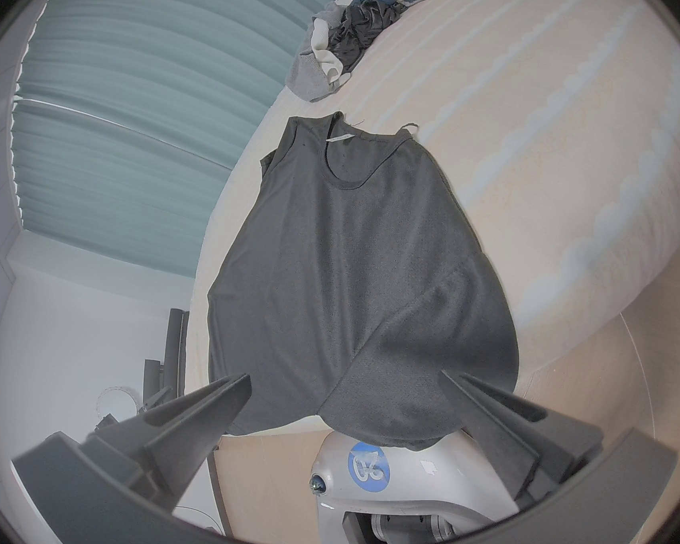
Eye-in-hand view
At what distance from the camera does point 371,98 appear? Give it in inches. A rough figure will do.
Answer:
9 in
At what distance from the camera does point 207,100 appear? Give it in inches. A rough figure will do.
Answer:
41 in
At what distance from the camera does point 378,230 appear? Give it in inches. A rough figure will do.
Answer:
7 in
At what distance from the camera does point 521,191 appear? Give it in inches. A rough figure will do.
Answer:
4 in
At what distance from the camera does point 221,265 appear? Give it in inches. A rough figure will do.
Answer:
24 in
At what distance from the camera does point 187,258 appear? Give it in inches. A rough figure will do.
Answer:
83 in
